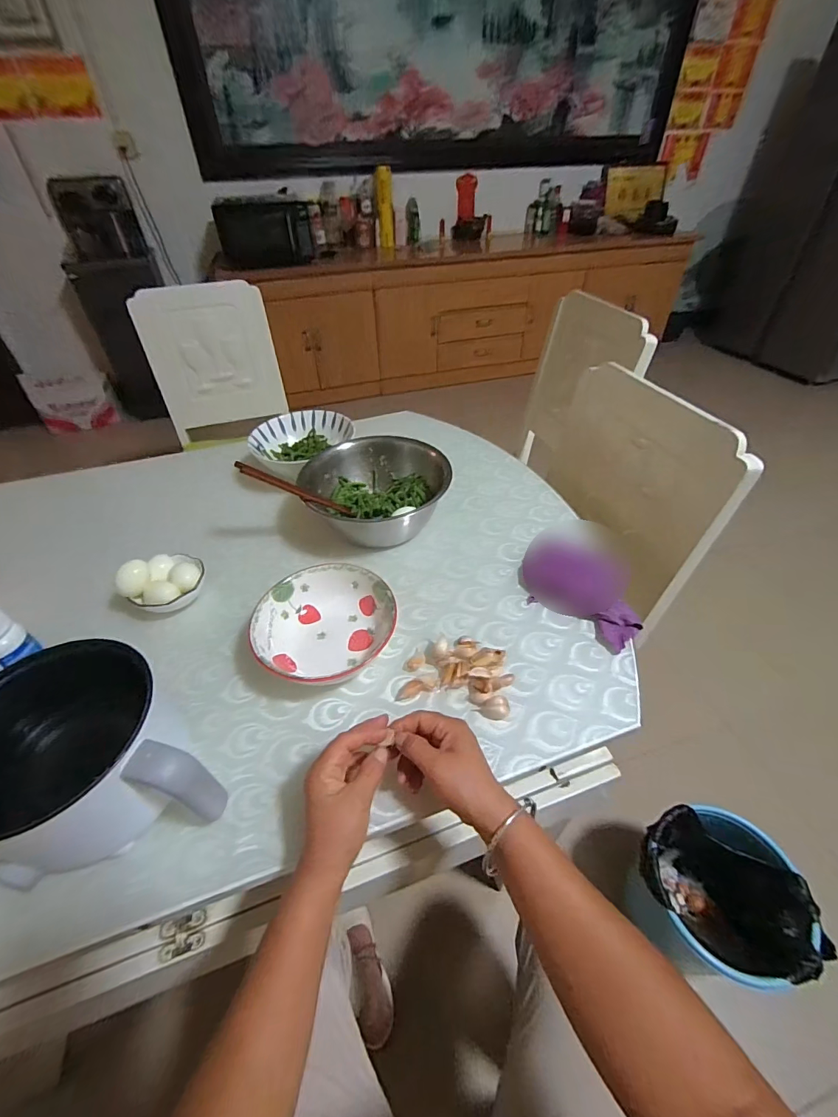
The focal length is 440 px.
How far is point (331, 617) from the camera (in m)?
0.531
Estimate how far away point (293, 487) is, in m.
0.643
